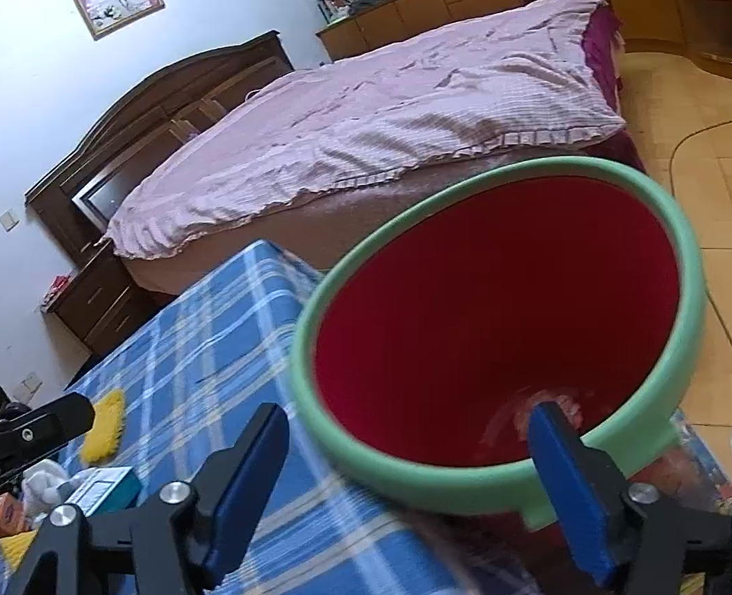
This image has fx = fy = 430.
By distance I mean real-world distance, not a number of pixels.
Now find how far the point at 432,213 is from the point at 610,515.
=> 28.8 centimetres.
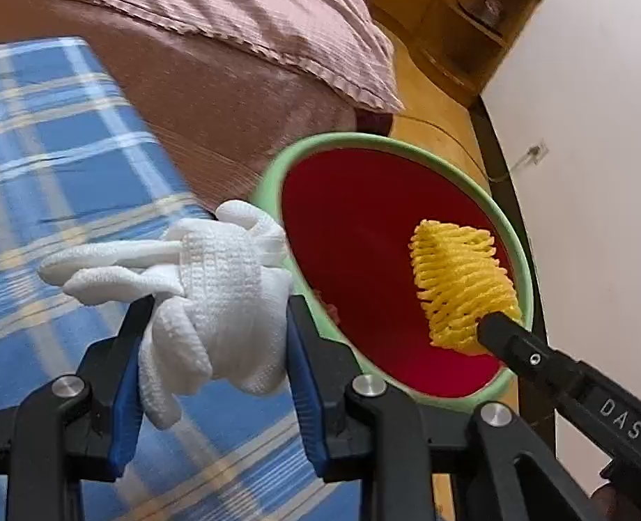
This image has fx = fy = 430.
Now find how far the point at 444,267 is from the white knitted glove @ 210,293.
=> 15.6 centimetres.
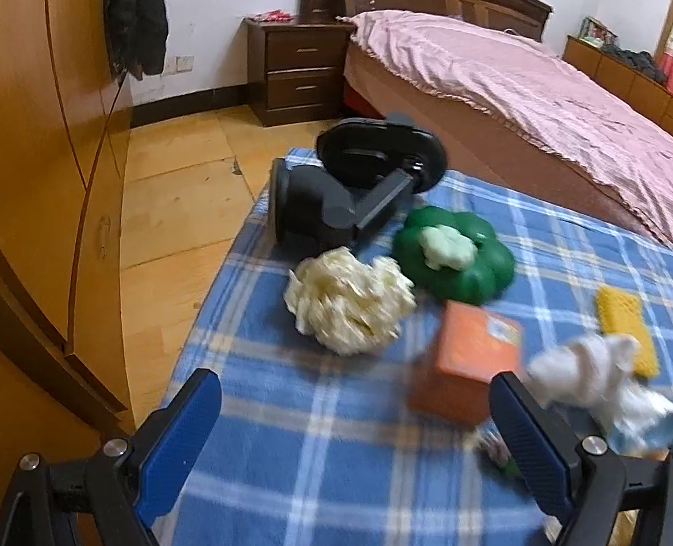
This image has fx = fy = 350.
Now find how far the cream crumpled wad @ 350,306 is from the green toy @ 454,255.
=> 8.0 centimetres.
